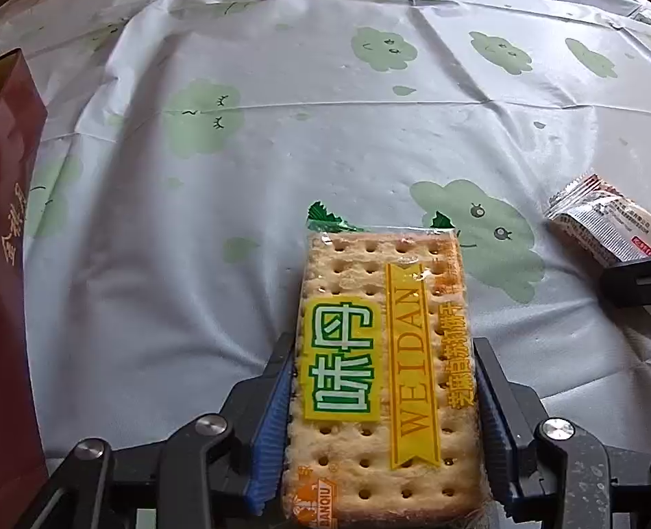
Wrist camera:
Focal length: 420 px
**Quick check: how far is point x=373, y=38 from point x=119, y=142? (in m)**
Straight line: 0.184m.

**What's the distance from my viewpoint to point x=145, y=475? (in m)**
0.073m or so.

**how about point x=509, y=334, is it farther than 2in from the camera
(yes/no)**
yes

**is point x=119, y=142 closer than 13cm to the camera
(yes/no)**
no

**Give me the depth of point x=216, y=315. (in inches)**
Its depth is about 5.4in.

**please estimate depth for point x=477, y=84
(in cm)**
23.3cm.

